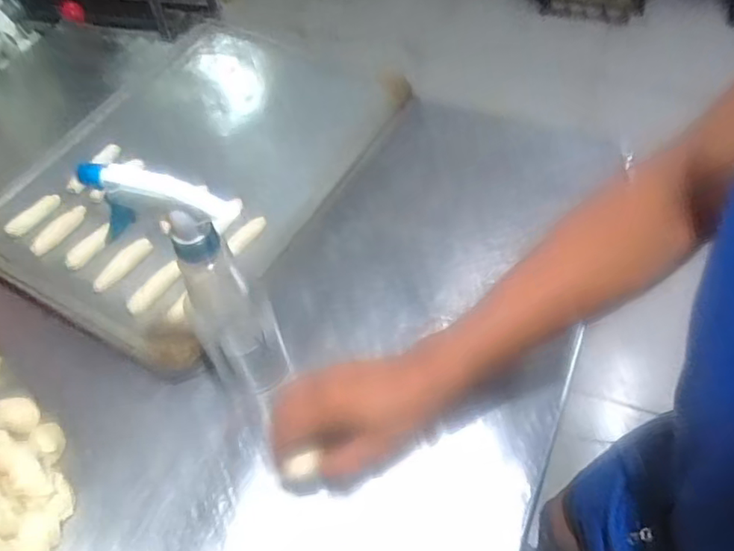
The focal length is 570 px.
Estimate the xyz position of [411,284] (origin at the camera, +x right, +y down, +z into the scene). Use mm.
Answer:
(44, 11, 569)

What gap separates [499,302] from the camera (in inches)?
16.05

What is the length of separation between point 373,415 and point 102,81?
0.702m

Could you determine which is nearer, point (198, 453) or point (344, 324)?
point (198, 453)

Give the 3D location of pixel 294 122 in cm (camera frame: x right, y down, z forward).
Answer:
(-9.0, -18.7, 71.7)

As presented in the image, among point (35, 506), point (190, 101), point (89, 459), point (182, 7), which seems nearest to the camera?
point (35, 506)

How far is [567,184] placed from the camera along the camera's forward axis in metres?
0.640

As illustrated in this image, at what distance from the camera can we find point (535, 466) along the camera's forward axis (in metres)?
0.466

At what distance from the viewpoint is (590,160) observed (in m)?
0.657

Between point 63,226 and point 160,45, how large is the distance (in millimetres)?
343

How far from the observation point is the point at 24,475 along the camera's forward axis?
0.431 meters

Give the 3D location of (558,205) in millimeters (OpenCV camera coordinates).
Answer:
(202, -72, 620)

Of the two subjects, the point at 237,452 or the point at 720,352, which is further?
the point at 237,452

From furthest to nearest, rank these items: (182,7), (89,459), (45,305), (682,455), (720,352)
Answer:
(182,7) → (45,305) → (89,459) → (682,455) → (720,352)

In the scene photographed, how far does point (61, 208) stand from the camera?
62.4 centimetres

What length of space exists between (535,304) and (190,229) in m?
0.240

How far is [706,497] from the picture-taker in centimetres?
31.5

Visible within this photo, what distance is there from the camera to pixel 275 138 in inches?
27.72

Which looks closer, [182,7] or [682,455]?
[682,455]

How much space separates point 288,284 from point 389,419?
0.208 metres

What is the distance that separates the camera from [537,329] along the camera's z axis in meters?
0.410

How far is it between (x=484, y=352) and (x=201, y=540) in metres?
0.267

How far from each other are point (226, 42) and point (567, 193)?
19.20 inches
